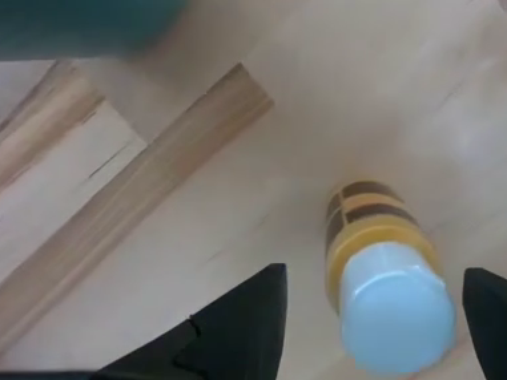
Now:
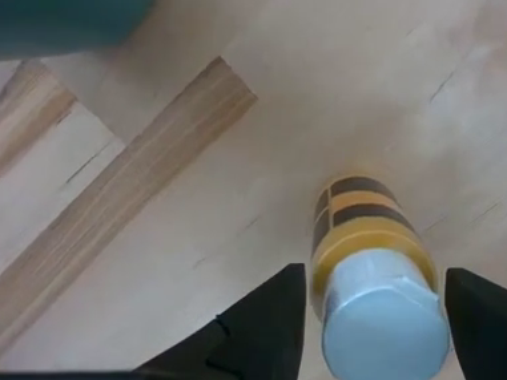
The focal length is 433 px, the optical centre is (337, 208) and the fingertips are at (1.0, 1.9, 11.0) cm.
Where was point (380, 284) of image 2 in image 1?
[393, 270]
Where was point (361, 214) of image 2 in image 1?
[373, 212]
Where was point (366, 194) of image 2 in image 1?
[376, 196]
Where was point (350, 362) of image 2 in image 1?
[364, 340]
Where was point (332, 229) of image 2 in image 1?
[346, 225]
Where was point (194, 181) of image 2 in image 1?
[210, 179]
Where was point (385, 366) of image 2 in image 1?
[396, 343]
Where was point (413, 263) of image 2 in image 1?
[421, 255]
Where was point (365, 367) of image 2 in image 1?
[378, 343]
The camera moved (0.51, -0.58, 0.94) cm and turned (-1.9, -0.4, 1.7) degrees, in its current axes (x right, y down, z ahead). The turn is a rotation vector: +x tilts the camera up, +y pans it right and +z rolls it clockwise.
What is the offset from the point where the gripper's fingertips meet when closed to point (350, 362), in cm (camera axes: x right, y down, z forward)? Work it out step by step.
In image 1: (364, 340)
Lens distortion: small
Without the rotation = (364, 340) rotated by (1.9, 0.4, -1.7) degrees = (370, 324)
Shift in y = 324 - 362 = -38 px
Pixels from centre = 324 - 208 = 116 px
Depth = (focal length * move down - pixels from centre * move ahead) / shift = (433 * (-0.58) - 116 * 0.94) / (-38) = (-251.14 - 109.04) / (-38) = -360.18 / (-38) = 9.5 cm
Right of the camera = (x - centre x) * depth / focal length = (350 - 337) * 9.5 / 433 = 0.3 cm
Down from the camera = (y - centre y) * depth / focal length = (362 - 208) * 9.5 / 433 = 3.4 cm
From the fingertips = (right, down, depth) - fingertips = (0.3, 3.4, 9.5) - (1.0, 1.9, 11.0) = (-0.7, 1.5, -1.5) cm
Would closing now pinch that exact spot? yes
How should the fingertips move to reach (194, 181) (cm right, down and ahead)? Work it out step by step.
In image 1: (210, 179)
Lens distortion: small
Without the rotation = (210, 179) rotated by (1.9, 0.4, -1.7) degrees = (212, 168)
Shift in x = 212 - 194 = 18 px
Pixels from centre = 212 - 337 = -125 px
Depth = (focal length * move right - pixels from centre * move ahead) / shift = (433 * 0.51 - (-125) * 0.94) / 18 = (220.83 - (-117.5)) / 18 = 338.33 / 18 = 18.8 cm
Right of the camera = (x - centre x) * depth / focal length = (194 - 337) * 18.8 / 433 = -6.2 cm
Down from the camera = (y - centre y) * depth / focal length = (181 - 208) * 18.8 / 433 = -1.2 cm
From the fingertips = (right, down, depth) - fingertips = (-6.2, -1.2, 18.8) - (1.0, 1.9, 11.0) = (-7.2, -3.1, 7.8) cm
Would closing now pinch that exact spot? no
